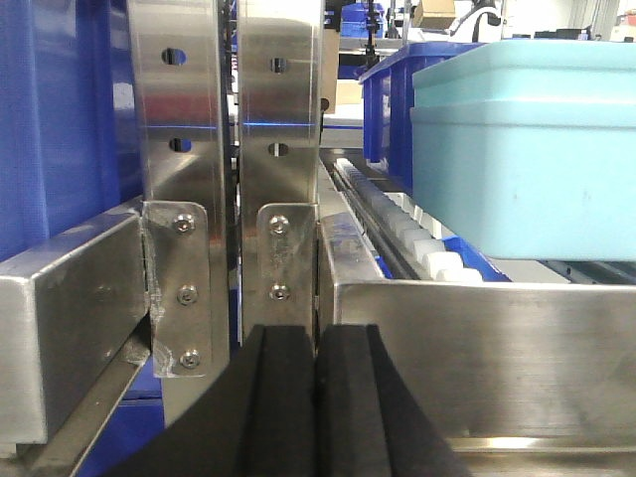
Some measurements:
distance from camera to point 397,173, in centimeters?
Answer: Seen from the camera, point 397,173 lies at a depth of 60.3 cm.
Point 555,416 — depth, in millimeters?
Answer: In this image, the depth of point 555,416 is roughly 215 mm.
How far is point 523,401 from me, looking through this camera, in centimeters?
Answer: Measured from the camera, point 523,401 is 21.4 cm away.
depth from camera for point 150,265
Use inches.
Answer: Point 150,265 sits 12.2 in from the camera.
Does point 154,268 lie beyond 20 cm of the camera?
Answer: yes
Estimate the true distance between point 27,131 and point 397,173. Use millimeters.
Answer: Point 27,131 and point 397,173 are 436 mm apart.
